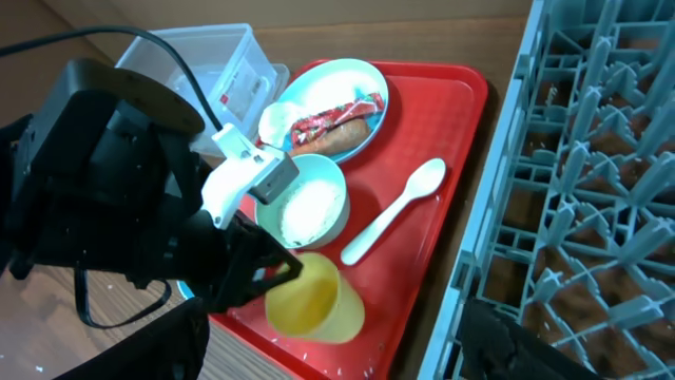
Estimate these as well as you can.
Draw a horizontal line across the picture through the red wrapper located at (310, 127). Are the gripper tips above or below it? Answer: The gripper tips appear below the red wrapper located at (310, 127) in the picture.
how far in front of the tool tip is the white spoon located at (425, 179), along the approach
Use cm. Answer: The forward offset of the white spoon located at (425, 179) from the gripper's fingertips along the approach axis is 28.3 cm.
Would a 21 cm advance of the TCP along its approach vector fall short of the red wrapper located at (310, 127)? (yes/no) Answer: yes
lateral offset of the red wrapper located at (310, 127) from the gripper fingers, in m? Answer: Lining my fingers up with the red wrapper located at (310, 127) takes a sideways move of 0.035 m to the left.
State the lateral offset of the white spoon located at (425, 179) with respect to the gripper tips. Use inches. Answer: The lateral move that lines the hand up with the white spoon located at (425, 179) is 4.0 in to the right.
